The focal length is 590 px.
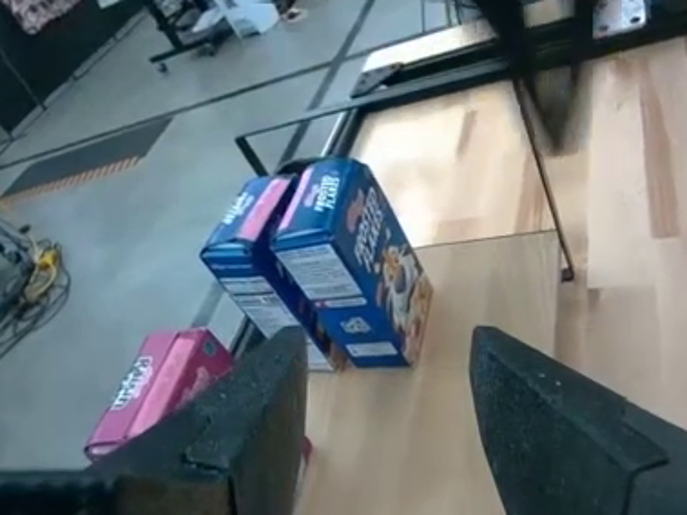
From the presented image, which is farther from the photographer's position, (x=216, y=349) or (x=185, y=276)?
(x=185, y=276)

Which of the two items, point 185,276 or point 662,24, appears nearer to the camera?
point 662,24

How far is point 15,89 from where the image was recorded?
512.9 cm

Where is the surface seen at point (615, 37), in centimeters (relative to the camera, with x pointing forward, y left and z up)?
(60.3, -28.1, 22.8)

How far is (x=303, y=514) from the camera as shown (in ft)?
1.12

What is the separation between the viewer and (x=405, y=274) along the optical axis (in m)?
0.38

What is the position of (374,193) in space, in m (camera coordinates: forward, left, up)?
(0.359, -0.019, 0.039)

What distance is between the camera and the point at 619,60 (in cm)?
60.2

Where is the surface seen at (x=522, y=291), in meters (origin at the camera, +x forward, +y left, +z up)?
(0.388, -0.118, -0.022)

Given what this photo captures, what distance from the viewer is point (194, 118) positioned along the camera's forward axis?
3.62m

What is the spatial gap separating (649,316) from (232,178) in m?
2.60

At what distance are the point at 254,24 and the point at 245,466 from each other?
14.812ft

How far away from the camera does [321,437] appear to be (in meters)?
0.38

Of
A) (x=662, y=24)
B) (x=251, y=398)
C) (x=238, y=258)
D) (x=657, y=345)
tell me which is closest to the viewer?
(x=251, y=398)

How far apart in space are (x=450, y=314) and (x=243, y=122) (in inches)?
119.60

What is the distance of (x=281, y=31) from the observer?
4.12 m

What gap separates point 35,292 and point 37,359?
52.3 centimetres

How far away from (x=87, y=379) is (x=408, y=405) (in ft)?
6.87

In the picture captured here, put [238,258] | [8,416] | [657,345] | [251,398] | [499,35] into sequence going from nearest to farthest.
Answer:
1. [251,398]
2. [499,35]
3. [238,258]
4. [657,345]
5. [8,416]

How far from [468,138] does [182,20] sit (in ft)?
15.65

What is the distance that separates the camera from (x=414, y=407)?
36.1cm

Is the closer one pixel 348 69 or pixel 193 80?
pixel 348 69

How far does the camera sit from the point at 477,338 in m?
0.10
